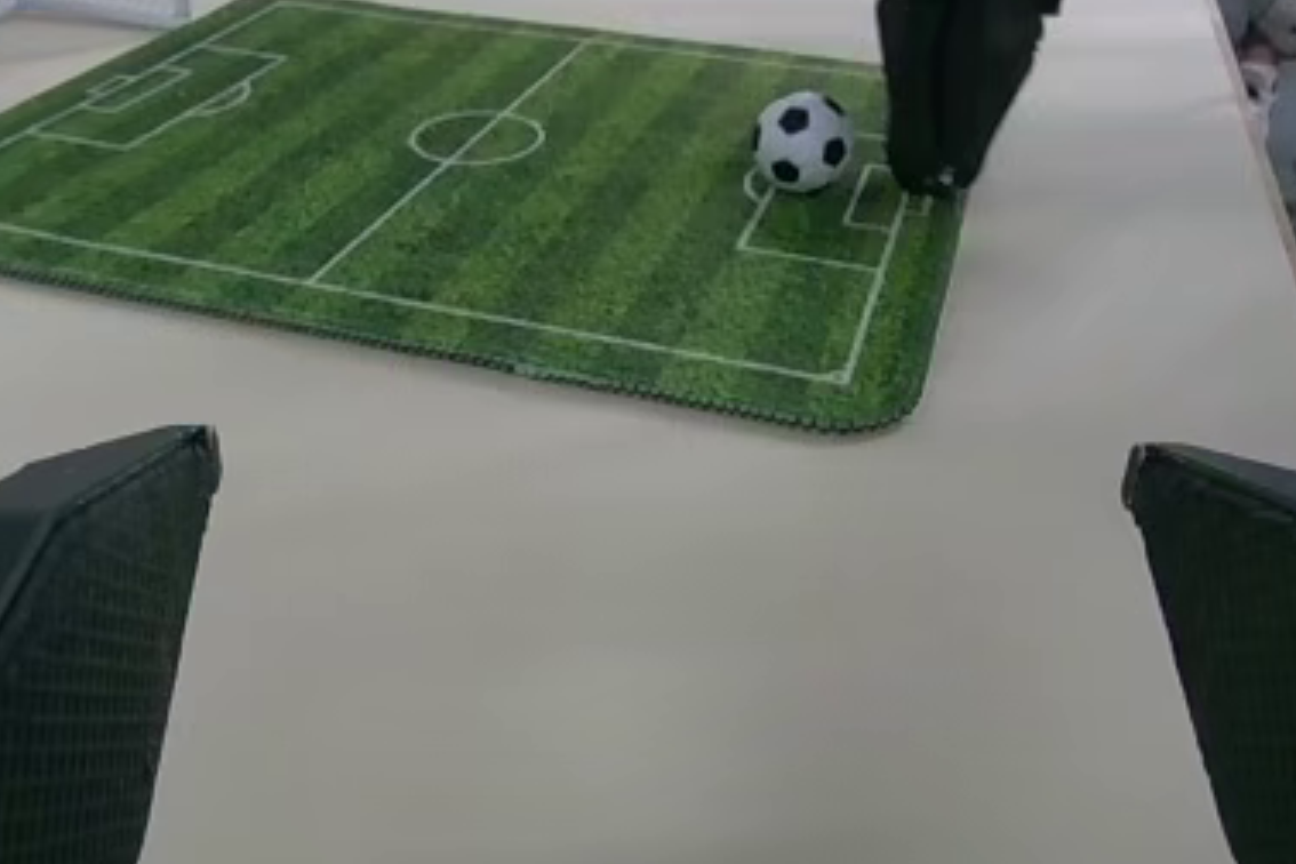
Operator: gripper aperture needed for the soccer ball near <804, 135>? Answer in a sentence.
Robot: To fit around the soccer ball near <804, 135>, the fingers should spread 2.2 centimeters.
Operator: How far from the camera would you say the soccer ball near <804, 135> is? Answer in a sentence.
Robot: In camera coordinates, the soccer ball near <804, 135> has a depth of 29.9 centimeters.
